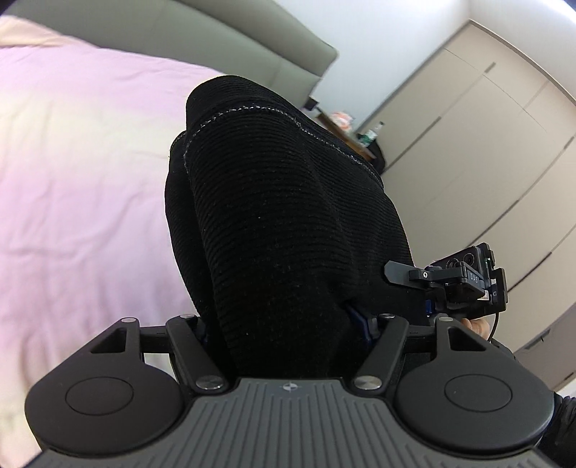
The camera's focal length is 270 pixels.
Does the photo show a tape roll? no
